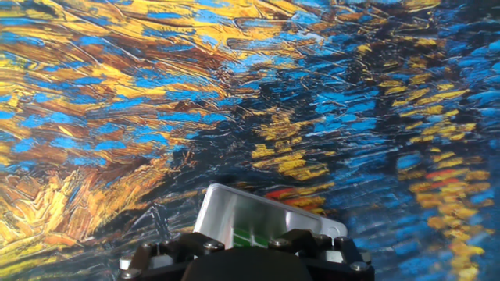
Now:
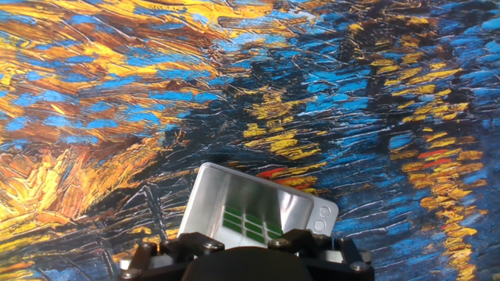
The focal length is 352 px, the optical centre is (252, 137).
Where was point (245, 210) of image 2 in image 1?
[253, 231]
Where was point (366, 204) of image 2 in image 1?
[374, 225]
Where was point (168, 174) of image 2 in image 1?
[176, 195]
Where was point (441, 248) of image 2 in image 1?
[447, 267]
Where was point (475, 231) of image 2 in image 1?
[482, 250]
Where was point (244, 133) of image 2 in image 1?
[253, 153]
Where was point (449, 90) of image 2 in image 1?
[457, 110]
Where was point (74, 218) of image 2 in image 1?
[81, 239]
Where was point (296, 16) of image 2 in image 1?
[304, 38]
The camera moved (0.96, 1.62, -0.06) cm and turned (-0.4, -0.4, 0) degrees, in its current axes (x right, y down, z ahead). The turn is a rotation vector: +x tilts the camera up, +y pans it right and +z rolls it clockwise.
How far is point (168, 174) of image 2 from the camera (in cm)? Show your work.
Same point in image 1: (176, 195)
Lens distortion: small
Corrected for the turn = (176, 195) rotated by (0.4, 0.4, 0) degrees = (179, 192)
Parallax in y = 192 − 174 = 18 px
Pixels from centre = 192 − 137 = 55 px
Depth = (focal length × move down − pixels from centre × move ahead) / parallax = (352 × 1.62 − 55 × (-0.06)) / 18 = (570.24 − (-3.3)) / 18 = 573.54 / 18 = 31.9 cm
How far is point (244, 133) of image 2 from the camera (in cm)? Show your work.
Same point in image 1: (253, 153)
Lens distortion: small
Corrected for the turn = (253, 153) rotated by (0.4, 0.4, 0) degrees = (255, 151)
Parallax in y = 151 − 133 = 18 px
Pixels from centre = 151 − 137 = 14 px
Depth = (focal length × move down − pixels from centre × move ahead) / parallax = (352 × 1.62 − 14 × (-0.06)) / 18 = (570.24 − (-0.84)) / 18 = 571.08 / 18 = 31.7 cm
